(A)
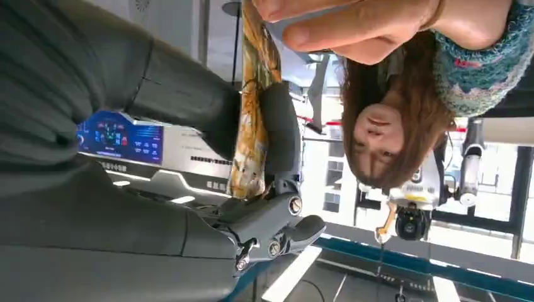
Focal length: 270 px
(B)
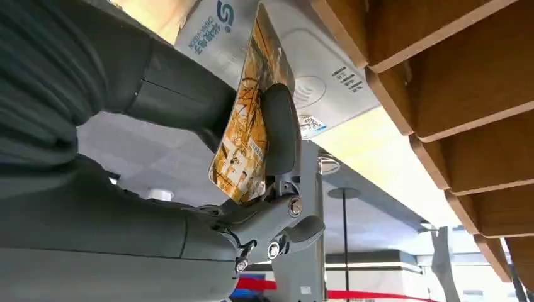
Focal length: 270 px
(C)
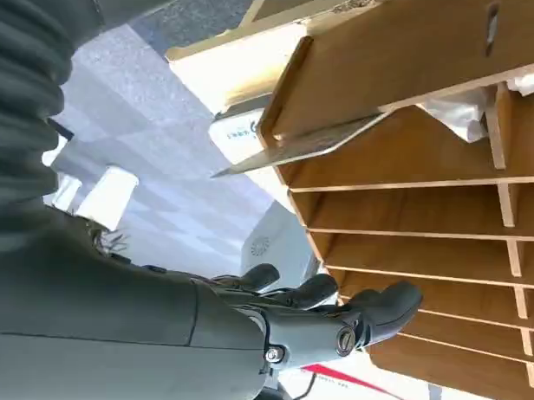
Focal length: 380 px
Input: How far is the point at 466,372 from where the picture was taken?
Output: 0.21 m
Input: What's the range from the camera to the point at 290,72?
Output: 0.20 m
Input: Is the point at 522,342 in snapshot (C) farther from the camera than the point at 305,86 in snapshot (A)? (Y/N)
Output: N
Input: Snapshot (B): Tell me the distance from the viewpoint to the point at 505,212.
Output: 0.10 m
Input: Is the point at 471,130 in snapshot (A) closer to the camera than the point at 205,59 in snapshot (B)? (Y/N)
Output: N
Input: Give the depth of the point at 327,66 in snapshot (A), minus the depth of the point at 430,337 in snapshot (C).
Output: 3.22 m
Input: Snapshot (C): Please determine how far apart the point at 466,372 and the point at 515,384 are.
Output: 0.03 m
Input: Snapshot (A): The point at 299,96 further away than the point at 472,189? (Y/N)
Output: Y
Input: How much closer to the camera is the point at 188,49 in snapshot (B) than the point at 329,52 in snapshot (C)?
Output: 0.03 m
